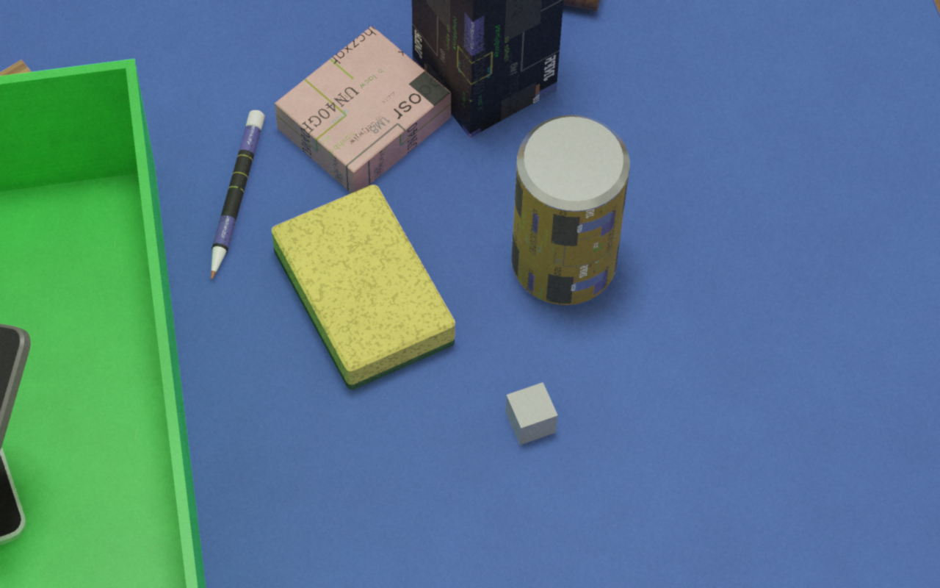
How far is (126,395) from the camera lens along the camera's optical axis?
145.3 centimetres

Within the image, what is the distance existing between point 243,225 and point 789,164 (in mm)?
352

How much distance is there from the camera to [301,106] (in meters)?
1.52

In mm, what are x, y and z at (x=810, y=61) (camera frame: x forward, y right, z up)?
(1582, 225, 153)

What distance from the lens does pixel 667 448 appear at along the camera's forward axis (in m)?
1.44

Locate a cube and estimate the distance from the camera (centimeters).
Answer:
(531,413), 142.8 centimeters

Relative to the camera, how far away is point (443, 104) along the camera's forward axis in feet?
5.03

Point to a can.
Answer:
[568,209]

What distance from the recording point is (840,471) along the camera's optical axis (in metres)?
1.44

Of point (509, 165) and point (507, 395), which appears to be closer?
point (507, 395)

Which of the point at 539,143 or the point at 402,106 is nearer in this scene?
the point at 539,143

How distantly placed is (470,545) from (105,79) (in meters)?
0.35

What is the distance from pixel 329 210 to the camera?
1489 millimetres

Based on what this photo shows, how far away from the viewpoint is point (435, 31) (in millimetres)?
1503

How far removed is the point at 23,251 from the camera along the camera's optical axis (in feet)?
4.92

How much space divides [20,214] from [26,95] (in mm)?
105

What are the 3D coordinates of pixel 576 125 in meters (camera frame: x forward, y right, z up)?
(1.410, 0.063, 0.099)

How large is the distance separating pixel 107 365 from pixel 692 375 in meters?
0.36
